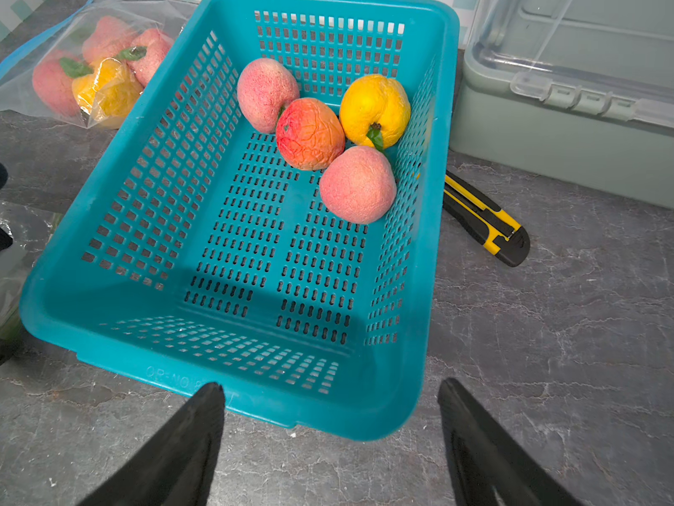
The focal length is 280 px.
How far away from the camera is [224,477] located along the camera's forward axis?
0.233m

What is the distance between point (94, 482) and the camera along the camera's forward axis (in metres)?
0.234

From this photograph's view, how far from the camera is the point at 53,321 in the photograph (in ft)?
0.580

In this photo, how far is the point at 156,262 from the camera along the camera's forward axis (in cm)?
26.6

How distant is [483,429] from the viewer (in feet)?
0.238

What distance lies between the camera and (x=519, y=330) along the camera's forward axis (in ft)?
0.869

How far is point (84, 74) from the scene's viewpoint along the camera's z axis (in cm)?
31.8

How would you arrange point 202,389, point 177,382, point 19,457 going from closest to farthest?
point 202,389 → point 177,382 → point 19,457

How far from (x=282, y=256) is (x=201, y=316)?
0.313 ft

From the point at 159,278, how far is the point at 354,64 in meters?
0.305

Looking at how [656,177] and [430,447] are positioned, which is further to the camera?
[656,177]

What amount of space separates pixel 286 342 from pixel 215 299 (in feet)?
0.280

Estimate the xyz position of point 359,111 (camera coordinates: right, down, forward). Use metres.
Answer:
(0.022, -0.135, 0.287)

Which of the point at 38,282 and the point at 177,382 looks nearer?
the point at 177,382

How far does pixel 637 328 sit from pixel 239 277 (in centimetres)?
37.4

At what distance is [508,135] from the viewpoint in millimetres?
279

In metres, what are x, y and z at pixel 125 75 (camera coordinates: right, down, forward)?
(-0.247, -0.192, 0.317)

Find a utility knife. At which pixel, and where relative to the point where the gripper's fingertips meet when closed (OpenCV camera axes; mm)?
(487, 223), offset (152, -76, 189)
